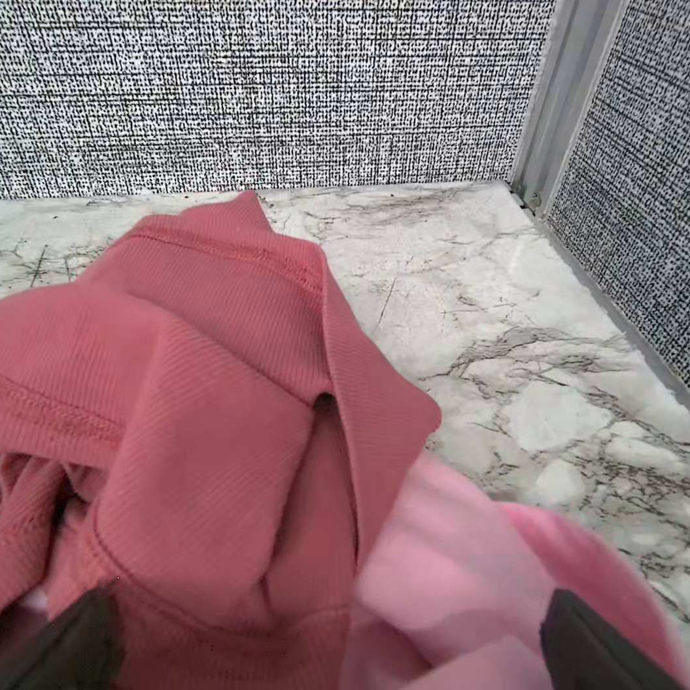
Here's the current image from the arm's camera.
**Question:** Sideways adjustment for the rose-red cloth at column 160, row 431? In inches, please.
**Answer:** Left by 1.6 inches

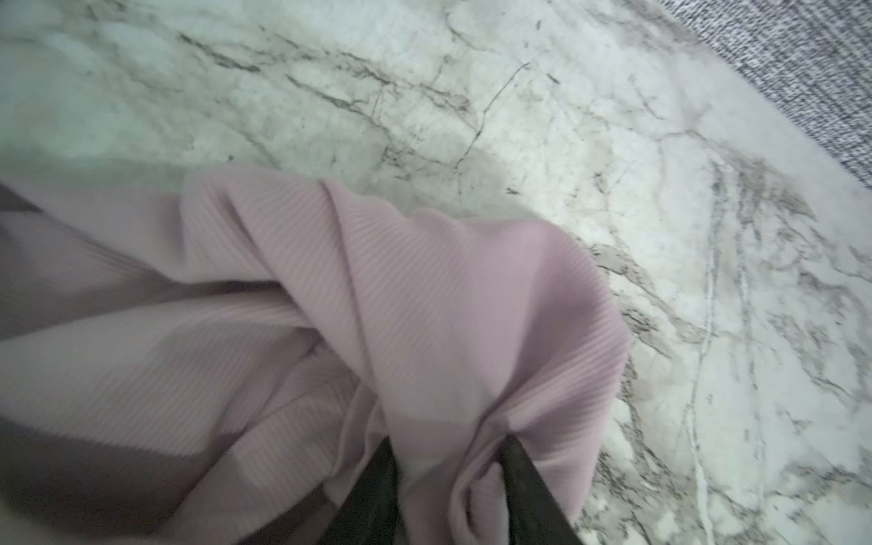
**Question:** Sideways adjustment for the pale mauve cloth at column 240, row 326? In inches, please.
**Answer:** Left by 2.5 inches

